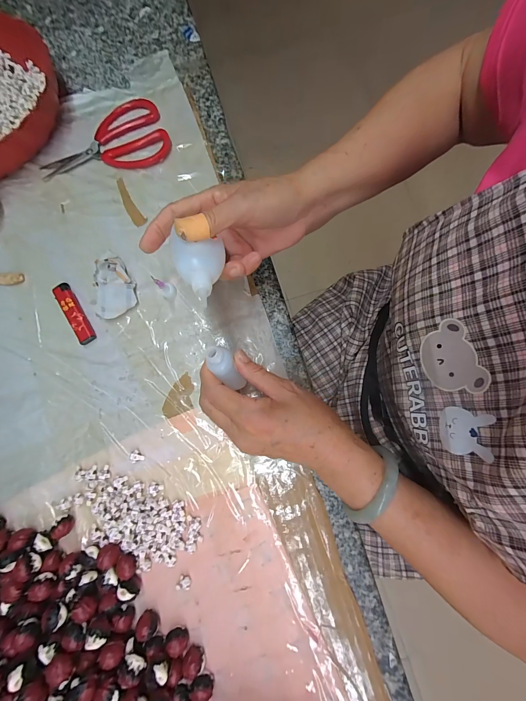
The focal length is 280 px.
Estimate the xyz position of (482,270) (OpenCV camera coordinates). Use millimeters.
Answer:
(144, -52, 184)

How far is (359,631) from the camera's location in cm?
26.5

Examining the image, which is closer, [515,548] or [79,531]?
[515,548]

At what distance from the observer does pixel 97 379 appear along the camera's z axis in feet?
1.034

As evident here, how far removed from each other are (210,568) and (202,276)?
27.6 cm

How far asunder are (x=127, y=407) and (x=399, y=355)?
0.278 meters

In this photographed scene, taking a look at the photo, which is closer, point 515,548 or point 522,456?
point 522,456

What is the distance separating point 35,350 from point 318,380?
35.4 cm

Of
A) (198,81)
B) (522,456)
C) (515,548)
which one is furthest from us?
(198,81)

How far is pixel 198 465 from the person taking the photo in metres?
0.292

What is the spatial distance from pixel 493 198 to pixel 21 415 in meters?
0.470

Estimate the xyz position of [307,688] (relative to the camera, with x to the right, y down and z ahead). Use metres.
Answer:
(0.040, 0.305, 0.254)

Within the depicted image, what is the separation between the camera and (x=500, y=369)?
177 mm

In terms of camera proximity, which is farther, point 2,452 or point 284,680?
point 2,452

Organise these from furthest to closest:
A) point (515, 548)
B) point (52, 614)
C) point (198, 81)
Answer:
1. point (198, 81)
2. point (52, 614)
3. point (515, 548)

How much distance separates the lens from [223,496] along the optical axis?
0.940 feet

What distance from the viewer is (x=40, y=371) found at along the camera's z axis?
0.322m

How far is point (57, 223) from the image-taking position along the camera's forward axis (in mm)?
352

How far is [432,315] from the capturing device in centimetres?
20.9

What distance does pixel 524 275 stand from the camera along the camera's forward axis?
6.46 inches

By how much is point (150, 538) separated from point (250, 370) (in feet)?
0.636

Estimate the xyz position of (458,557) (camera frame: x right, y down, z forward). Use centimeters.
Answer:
(15.0, 15.8, 21.6)

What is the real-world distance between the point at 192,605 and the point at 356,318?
0.360 meters
